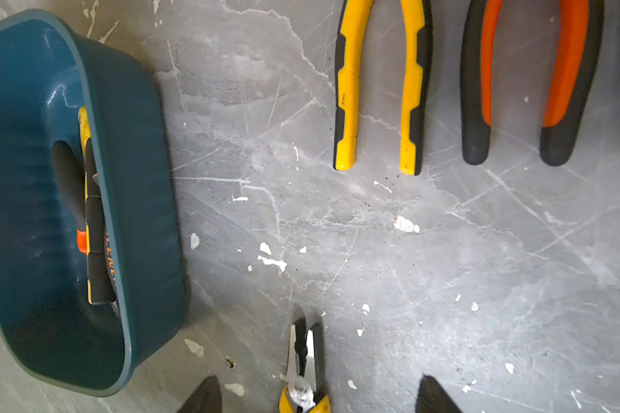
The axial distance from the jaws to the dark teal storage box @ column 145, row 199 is 5.7 in.
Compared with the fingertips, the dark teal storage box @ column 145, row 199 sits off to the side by 4.7 in left.
